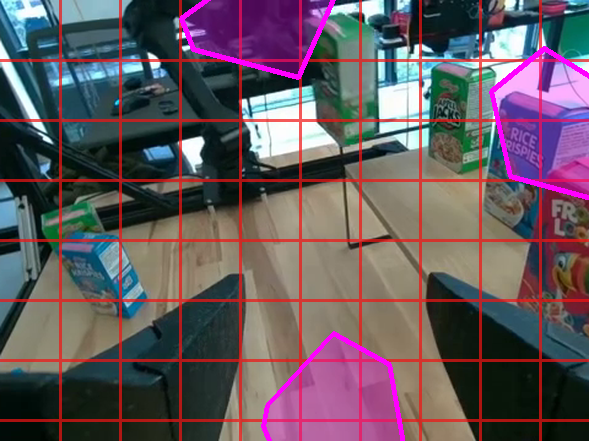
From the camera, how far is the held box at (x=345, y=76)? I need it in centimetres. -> 39.5 cm
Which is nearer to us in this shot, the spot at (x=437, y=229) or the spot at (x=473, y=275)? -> the spot at (x=473, y=275)
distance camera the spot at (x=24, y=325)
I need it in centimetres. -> 59.5 cm
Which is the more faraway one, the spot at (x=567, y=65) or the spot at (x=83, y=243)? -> the spot at (x=567, y=65)
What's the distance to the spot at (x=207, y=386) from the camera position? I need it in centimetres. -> 7.8 cm
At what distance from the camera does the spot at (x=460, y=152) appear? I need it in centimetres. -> 48.6 cm
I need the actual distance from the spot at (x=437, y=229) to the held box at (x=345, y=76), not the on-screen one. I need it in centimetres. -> 18.4 cm
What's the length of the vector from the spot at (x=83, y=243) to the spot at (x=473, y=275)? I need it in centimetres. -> 47.2 cm
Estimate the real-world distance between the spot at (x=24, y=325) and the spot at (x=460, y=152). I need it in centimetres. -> 66.1 cm
